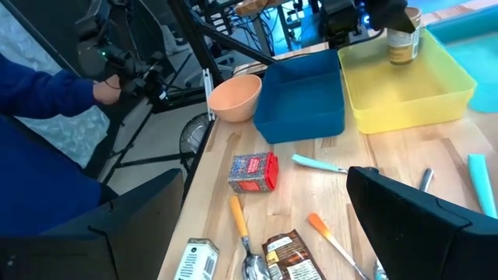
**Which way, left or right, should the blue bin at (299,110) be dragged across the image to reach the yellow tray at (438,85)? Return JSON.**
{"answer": "right"}

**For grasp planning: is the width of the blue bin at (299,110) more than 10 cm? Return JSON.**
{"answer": true}

